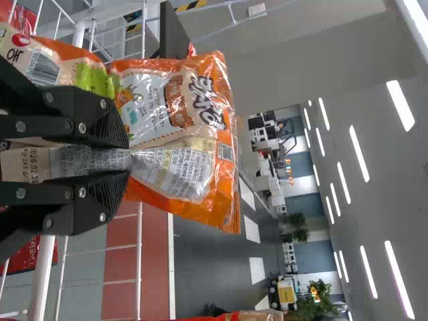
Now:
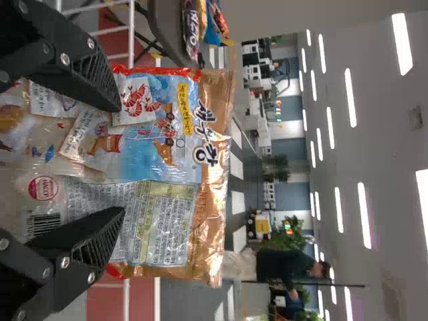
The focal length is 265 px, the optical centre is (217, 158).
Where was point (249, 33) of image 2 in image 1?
[252, 107]
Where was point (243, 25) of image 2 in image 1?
[246, 101]
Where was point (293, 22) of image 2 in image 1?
[293, 95]
